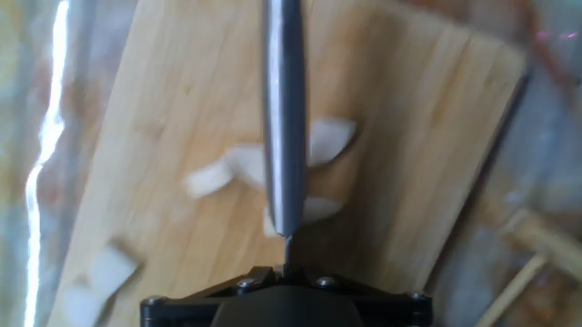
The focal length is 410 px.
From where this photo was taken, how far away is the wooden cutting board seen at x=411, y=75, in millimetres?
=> 255 millimetres
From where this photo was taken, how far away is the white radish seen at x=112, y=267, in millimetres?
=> 276 millimetres
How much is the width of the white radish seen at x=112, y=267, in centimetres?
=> 3 centimetres
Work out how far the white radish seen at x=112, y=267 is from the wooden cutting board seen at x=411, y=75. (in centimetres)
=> 23 centimetres
